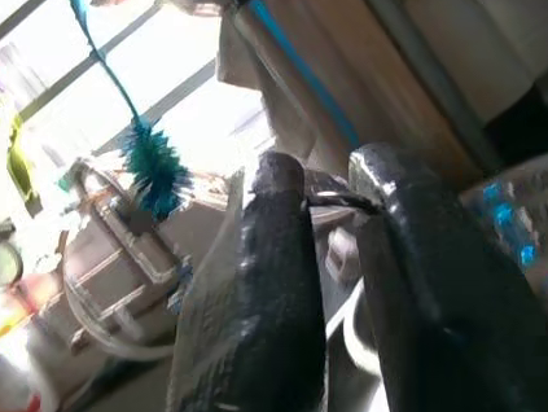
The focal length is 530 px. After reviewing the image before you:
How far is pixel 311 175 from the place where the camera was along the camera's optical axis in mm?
89

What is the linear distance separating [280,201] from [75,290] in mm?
657

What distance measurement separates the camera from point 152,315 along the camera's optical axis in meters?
0.66

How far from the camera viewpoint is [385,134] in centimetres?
37.5

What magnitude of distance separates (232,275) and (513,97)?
17.97 inches

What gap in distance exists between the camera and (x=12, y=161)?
0.64 metres

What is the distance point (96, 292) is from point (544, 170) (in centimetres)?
61.0

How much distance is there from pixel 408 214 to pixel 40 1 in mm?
743

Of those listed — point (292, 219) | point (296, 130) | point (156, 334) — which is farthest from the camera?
point (156, 334)

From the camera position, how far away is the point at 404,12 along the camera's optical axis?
14.29 inches

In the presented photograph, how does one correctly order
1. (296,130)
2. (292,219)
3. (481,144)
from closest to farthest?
1. (292,219)
2. (481,144)
3. (296,130)

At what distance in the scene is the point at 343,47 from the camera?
36.7cm

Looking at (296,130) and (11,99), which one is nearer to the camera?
(296,130)

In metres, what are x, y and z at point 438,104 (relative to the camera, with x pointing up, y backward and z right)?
(0.072, -0.365, 0.116)

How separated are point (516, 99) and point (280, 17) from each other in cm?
22.7

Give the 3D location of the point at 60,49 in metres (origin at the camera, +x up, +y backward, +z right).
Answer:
(0.211, -0.686, -0.289)

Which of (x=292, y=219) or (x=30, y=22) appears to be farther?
(x=30, y=22)

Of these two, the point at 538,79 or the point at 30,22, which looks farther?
the point at 30,22

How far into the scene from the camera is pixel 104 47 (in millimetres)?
669

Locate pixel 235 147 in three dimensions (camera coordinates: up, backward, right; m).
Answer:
(0.076, -0.661, -0.051)

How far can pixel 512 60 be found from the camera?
458 millimetres

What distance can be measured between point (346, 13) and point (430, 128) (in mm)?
102

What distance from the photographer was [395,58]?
0.36 m
